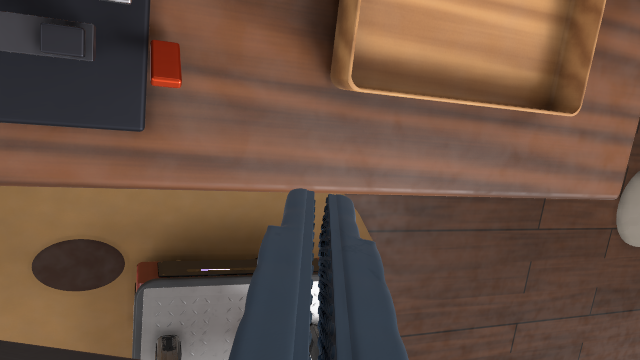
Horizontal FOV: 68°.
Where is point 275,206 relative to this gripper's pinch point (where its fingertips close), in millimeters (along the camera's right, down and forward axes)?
(-127, 60, 1150)

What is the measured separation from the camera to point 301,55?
48.6cm

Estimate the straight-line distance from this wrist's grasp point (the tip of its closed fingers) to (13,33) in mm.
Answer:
261

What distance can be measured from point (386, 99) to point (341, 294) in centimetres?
43.3

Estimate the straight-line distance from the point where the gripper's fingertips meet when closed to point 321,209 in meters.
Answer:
1.209

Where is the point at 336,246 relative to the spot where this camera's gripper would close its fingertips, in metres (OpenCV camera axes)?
(0.007, 0.005, -0.055)

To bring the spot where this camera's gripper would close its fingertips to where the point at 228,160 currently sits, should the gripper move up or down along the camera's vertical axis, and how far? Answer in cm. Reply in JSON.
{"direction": "up", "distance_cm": 3.6}

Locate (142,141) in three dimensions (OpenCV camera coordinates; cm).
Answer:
(-16.9, -3.7, 44.9)

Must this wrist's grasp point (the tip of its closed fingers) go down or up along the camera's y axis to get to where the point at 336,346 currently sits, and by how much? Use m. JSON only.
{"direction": "down", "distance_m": 0.020}

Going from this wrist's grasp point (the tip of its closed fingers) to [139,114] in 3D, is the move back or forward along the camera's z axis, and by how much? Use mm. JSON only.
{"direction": "forward", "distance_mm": 222}

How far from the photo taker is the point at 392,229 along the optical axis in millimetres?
1532

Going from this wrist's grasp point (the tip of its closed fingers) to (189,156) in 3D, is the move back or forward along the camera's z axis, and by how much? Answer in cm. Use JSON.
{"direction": "forward", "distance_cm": 26.0}

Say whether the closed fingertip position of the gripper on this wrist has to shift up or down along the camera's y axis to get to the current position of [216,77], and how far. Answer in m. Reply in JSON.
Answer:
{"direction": "up", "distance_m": 0.116}

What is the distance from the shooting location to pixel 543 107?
24.19 inches

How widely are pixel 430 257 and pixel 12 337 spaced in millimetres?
1234

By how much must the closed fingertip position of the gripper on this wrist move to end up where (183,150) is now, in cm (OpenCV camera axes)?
(-13.3, -4.5, 25.7)

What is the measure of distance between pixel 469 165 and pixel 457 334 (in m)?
1.335

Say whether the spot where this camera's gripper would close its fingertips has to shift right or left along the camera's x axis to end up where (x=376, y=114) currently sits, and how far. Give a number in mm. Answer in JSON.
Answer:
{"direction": "right", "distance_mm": 65}

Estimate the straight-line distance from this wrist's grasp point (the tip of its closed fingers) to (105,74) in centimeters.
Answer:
29.7

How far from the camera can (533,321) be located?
1.892 metres
